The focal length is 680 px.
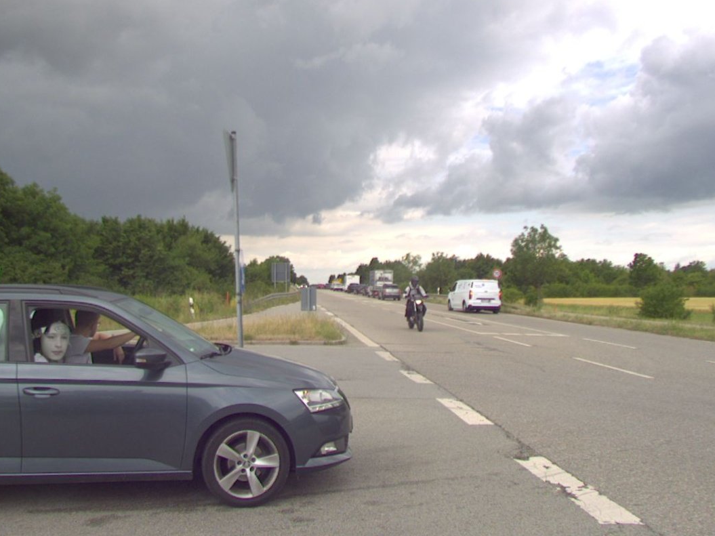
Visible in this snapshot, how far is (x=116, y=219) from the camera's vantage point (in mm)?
43066

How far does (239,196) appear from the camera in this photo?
8556 millimetres

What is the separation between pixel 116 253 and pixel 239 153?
1433 inches

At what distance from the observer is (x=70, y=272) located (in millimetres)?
36941

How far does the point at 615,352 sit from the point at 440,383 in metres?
7.81

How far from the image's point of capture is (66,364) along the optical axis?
4381mm

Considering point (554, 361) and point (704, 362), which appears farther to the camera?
point (704, 362)

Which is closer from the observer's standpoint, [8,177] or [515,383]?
[515,383]

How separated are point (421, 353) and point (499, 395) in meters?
5.61

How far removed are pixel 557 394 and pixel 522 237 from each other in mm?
47413

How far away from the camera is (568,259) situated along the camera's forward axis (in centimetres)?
5661

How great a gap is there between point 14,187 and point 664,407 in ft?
141

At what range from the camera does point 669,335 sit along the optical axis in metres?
23.9

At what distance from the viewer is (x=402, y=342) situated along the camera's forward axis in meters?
17.7

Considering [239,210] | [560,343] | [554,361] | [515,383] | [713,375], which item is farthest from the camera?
[560,343]

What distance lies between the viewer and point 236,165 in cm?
857

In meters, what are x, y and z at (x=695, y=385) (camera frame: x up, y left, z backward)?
(-1.74, -5.07, -10.69)

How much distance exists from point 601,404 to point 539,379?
237 cm

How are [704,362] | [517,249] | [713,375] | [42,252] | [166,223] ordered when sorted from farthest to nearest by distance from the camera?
[166,223], [517,249], [42,252], [704,362], [713,375]

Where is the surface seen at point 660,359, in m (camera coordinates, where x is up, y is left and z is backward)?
(-1.92, -6.45, -15.10)

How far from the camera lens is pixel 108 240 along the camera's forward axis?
43.0 meters

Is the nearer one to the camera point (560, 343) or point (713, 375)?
point (713, 375)

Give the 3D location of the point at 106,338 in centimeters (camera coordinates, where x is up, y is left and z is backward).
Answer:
(-54, 197, -516)
